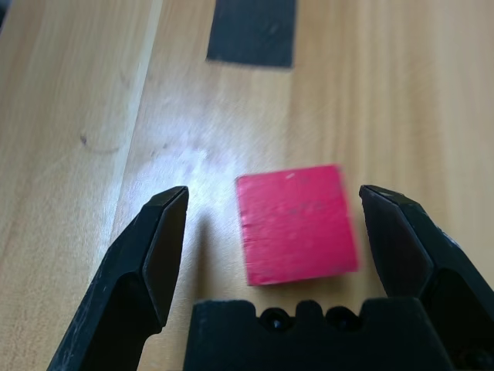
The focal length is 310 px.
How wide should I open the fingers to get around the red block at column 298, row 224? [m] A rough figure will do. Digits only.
0.04
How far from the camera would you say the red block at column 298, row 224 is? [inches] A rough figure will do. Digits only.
4
